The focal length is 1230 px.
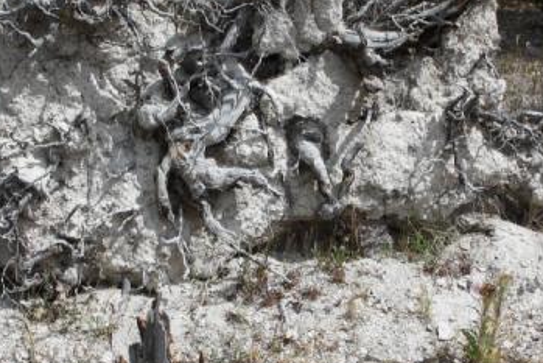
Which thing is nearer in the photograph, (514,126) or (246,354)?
(246,354)

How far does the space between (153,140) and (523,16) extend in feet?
20.7

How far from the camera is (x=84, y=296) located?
642cm

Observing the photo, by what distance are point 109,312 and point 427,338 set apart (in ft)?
5.38

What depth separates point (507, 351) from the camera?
6337 millimetres

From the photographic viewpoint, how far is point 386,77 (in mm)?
7320

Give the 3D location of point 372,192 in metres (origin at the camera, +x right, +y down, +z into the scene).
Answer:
(0.57, 0.06, 6.91)

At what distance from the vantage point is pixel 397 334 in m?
6.39

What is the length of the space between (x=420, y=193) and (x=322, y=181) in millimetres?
626

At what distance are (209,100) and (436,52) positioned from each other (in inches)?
60.1

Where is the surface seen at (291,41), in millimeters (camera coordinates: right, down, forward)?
(114, -785, 6888)

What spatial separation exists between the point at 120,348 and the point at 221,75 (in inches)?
63.0

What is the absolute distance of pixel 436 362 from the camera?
244 inches

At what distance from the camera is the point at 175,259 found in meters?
6.59

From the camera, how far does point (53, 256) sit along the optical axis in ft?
20.8

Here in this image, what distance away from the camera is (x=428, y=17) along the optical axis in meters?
7.35

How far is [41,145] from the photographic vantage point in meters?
6.30

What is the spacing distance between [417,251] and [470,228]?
0.38 m

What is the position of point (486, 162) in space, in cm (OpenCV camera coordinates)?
(125, -11, 714)
